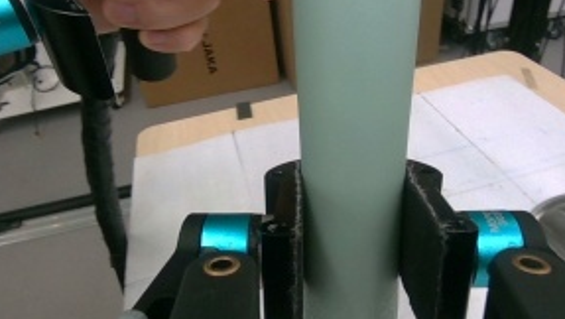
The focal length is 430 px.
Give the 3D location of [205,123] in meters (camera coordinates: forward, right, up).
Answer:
(0.600, -0.105, 0.050)

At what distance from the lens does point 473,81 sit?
586 mm

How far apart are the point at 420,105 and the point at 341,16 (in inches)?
19.89

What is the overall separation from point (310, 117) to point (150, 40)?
141mm

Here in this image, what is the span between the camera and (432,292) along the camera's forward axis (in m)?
0.077

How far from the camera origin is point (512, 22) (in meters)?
1.403

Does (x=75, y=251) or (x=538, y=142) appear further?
(x=75, y=251)

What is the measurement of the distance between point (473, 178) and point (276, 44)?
70.58 inches

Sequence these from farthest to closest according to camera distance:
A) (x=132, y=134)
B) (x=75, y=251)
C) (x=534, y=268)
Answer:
1. (x=132, y=134)
2. (x=75, y=251)
3. (x=534, y=268)

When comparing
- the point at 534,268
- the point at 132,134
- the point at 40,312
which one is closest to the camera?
the point at 534,268

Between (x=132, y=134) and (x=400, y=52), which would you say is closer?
(x=400, y=52)

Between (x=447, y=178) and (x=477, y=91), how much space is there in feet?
0.645

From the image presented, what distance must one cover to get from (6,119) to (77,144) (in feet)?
1.903

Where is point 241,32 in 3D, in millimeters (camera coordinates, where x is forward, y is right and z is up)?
(1989, -185, 576)

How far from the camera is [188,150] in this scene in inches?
20.84

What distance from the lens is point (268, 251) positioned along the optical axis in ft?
0.250

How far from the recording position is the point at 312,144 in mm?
89

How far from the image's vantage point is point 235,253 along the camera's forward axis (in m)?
0.071

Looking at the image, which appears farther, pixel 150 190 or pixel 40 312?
pixel 40 312

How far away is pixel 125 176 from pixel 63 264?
0.445 metres

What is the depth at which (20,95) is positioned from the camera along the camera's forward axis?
2121 mm

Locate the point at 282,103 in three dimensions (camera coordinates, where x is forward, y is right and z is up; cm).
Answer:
(62.0, 0.1, 8.0)

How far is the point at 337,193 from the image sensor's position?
0.088 m
